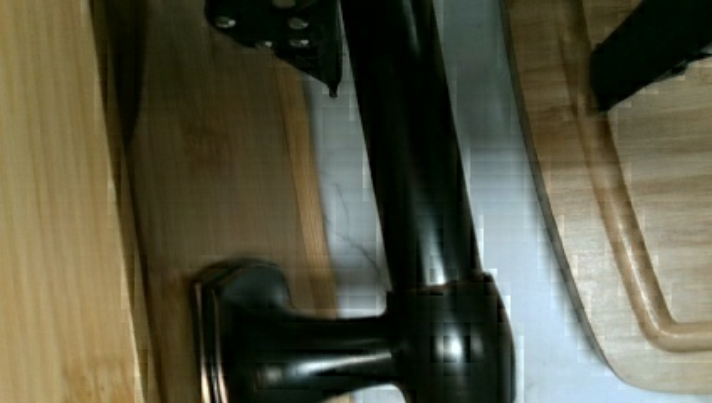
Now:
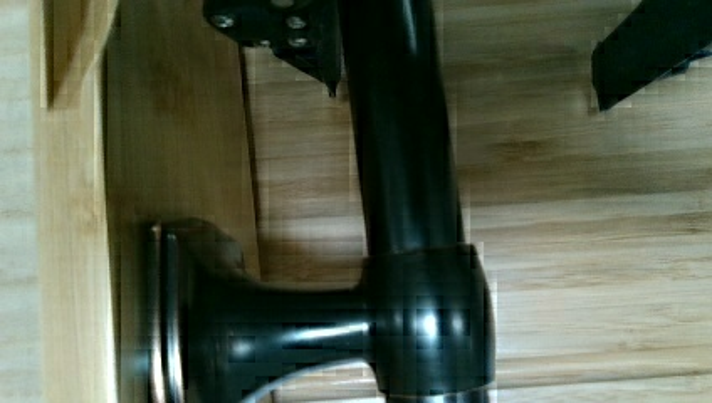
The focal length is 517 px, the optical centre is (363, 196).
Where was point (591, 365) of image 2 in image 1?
out of view
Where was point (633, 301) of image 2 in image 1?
out of view
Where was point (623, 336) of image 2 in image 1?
out of view
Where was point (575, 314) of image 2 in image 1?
out of view
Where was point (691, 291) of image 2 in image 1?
out of view
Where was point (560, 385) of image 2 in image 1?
out of view
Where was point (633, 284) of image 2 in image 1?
out of view
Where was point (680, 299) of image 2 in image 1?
out of view
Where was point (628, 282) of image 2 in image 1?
out of view
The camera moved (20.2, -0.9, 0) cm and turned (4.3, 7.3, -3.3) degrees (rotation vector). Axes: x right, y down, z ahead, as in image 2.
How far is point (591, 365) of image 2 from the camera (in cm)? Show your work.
Same point in image 1: out of view, so can't triangulate
Depth by eye ~ 17.6 cm
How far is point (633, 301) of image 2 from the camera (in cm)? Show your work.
Same point in image 1: out of view, so can't triangulate
Depth by eye ~ 17.8 cm
